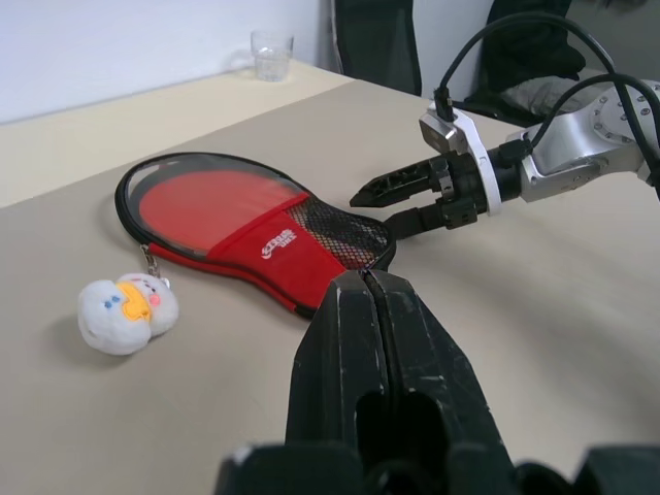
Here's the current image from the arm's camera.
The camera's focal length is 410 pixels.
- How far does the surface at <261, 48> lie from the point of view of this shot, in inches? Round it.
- roughly 30 in
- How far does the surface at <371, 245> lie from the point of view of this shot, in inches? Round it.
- roughly 14 in
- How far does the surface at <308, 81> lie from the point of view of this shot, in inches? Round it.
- roughly 31 in
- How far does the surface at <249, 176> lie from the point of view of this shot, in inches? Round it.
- roughly 17 in
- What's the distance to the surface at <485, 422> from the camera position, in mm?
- roughly 62 mm
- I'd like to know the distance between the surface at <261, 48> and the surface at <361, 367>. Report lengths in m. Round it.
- roughly 0.82 m
